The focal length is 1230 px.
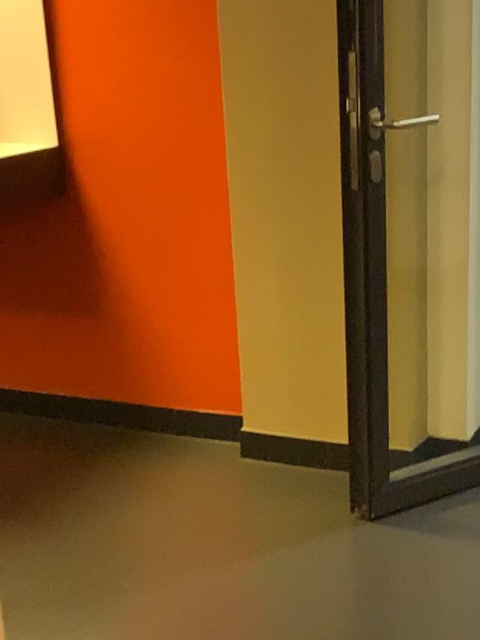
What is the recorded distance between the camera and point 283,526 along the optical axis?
3.26 metres

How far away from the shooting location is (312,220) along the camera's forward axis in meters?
3.43

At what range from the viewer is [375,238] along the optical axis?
3.10 meters

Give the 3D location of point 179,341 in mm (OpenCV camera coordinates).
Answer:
(-190, 71, 3926)

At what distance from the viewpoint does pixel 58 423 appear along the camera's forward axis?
412cm

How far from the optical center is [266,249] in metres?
3.61

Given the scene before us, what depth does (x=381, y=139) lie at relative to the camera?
3076mm

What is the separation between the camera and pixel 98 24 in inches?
148

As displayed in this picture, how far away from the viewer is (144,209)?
3849 mm

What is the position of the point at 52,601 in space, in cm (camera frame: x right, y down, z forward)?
(-45, 67, 291)

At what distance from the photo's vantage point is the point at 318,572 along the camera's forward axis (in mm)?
2984
